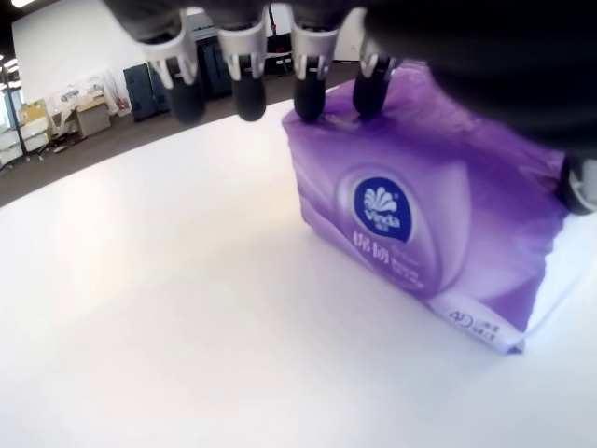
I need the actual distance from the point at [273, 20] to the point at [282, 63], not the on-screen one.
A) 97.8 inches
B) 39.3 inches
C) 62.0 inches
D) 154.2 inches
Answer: B
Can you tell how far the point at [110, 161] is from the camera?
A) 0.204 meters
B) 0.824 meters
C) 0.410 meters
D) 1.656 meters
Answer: C
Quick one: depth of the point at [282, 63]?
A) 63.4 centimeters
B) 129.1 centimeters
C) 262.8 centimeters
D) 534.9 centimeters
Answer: D
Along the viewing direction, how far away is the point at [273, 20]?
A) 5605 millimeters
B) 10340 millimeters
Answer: A
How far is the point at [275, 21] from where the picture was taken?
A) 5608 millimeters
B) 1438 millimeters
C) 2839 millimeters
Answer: A
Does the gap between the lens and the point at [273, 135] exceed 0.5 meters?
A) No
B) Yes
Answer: A
